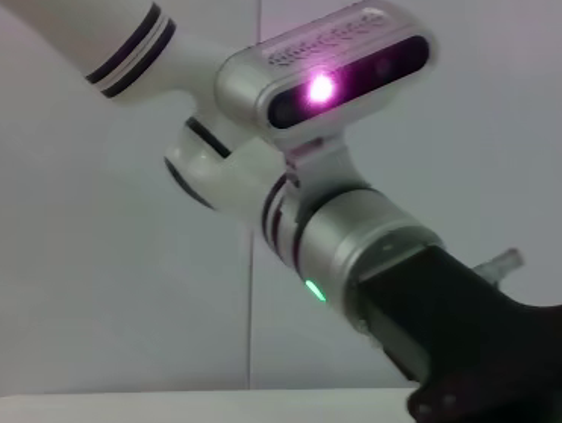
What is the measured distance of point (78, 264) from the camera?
29.38 inches

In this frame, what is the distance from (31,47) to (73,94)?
0.151ft

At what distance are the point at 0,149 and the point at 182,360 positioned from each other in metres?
0.227

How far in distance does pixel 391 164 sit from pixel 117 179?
0.230 metres

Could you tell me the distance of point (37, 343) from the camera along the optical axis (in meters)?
0.749

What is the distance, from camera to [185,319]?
30.47 inches

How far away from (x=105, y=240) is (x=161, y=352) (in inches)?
4.24

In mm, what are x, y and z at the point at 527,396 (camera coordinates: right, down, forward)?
(91, 68, 336)

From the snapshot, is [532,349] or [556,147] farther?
[556,147]

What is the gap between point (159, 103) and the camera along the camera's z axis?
0.740 metres

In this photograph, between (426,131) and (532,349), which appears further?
(426,131)

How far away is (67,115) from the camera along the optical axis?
728 mm

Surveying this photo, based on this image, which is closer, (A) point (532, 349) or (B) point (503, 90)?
(A) point (532, 349)

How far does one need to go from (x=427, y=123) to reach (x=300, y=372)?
0.797 ft

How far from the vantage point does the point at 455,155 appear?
0.791m

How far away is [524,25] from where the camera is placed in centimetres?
78.1

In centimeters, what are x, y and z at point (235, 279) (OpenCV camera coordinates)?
(-3.9, 5.8, 77.7)

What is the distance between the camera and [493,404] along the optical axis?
1.101 ft

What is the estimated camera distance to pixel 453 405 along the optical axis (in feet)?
1.115

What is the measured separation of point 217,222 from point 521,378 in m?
0.452

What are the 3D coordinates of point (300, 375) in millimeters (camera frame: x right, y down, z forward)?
(17, 145, 804)
